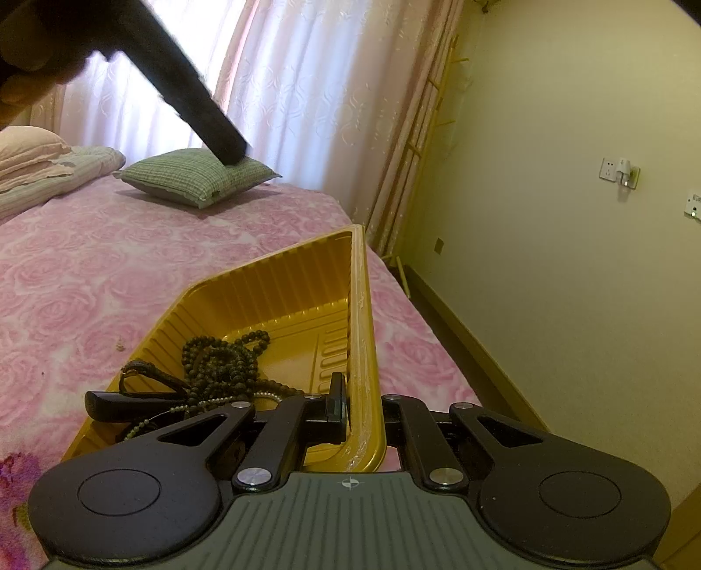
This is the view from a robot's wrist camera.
depth reading for the spot at (605, 251)	891 mm
camera range to the black strap at (151, 373)	193 mm
the green checked pillow at (197, 176) observed depth	785 mm
farther object (the spot at (307, 307) | the spot at (347, 46))	the spot at (347, 46)
the spot at (511, 259) camera distance	1377 mm
measured depth of the yellow plastic tray at (281, 281)	311 mm
depth reading for the spot at (126, 270)	434 mm
